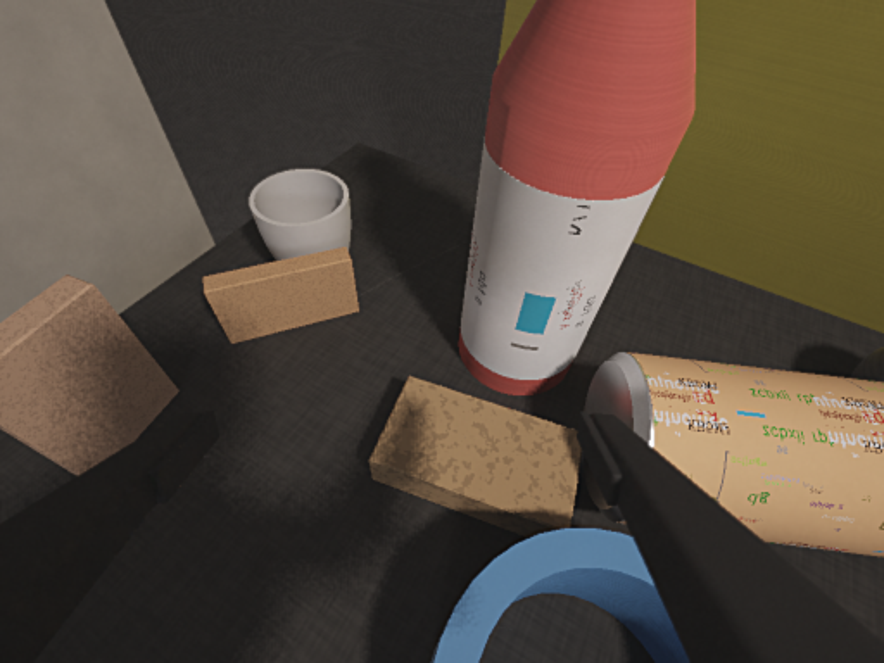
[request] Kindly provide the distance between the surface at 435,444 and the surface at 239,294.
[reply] 119 mm.
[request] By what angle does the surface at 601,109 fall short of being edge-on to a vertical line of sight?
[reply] 25 degrees.
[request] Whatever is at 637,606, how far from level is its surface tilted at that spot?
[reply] 90 degrees.
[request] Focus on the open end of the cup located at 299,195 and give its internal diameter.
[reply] 46 mm.
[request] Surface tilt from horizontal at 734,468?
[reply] 40 degrees.
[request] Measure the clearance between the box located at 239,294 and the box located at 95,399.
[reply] 34 mm.
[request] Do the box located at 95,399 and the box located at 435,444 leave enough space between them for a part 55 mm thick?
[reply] Yes.
